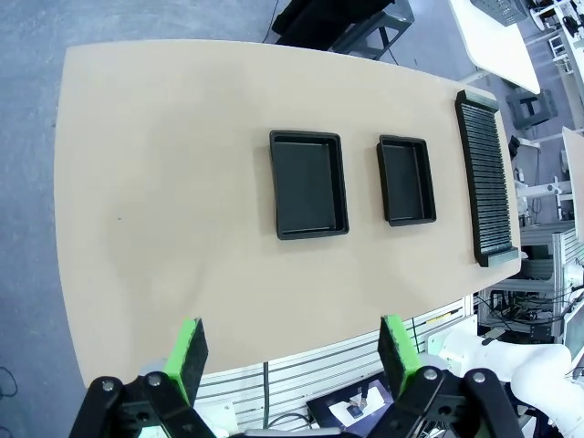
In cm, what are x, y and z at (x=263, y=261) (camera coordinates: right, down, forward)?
(-4.9, 6.4, 55.8)

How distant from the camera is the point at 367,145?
2.164 ft

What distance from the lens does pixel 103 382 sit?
89 millimetres

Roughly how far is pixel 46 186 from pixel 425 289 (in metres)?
1.434

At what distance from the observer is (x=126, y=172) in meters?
0.475

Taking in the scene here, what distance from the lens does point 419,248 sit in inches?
27.64

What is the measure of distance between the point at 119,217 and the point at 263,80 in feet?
1.164

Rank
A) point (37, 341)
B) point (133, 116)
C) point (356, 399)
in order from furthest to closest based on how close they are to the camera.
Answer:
point (37, 341), point (356, 399), point (133, 116)

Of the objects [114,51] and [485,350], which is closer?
[114,51]

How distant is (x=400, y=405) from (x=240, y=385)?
66.7 centimetres

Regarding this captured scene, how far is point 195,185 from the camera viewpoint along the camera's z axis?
519 millimetres

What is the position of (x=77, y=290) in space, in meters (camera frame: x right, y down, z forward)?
(-0.337, 0.105, 0.432)

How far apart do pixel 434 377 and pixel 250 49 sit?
0.624 metres

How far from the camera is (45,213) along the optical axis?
110.1cm

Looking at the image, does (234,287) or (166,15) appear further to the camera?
(166,15)

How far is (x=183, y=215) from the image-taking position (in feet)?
1.669

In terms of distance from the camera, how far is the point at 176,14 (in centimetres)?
134.3

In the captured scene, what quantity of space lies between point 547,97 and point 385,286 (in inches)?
108.96

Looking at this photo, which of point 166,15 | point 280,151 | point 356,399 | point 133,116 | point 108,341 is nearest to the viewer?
point 108,341

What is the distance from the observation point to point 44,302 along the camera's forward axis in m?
1.077

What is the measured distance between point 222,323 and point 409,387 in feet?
1.542

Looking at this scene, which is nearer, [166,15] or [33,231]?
[33,231]

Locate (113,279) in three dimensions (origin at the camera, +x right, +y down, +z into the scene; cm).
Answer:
(-27.9, 8.8, 45.8)
